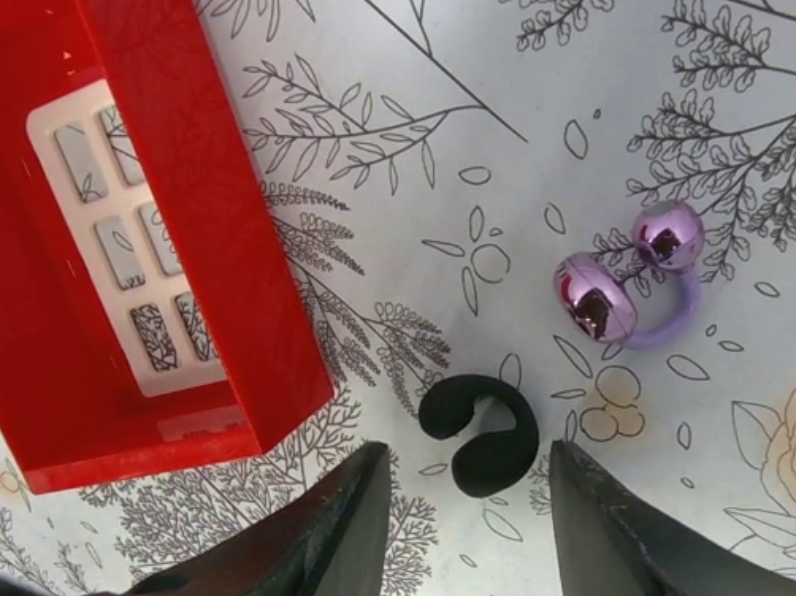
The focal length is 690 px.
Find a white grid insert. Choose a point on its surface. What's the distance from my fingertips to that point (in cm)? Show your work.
Where the fingertips would meet: pixel (469, 458), depth ≈ 14.9 cm
White grid insert: pixel (89, 164), depth ≈ 15.7 cm
Forward = object depth - fingertip depth = 15.7 - 14.9 = 0.8 cm
Right of the fingertips ≈ -8.8 cm
Down from the fingertips ≈ -6.7 cm
Straight-line distance = sqrt(forward^2 + right^2 + down^2) = sqrt(0.8^2 + (-8.8)^2 + (-6.7)^2) = 11.1 cm
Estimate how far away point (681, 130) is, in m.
0.124
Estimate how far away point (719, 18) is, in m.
0.116
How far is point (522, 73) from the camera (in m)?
0.127
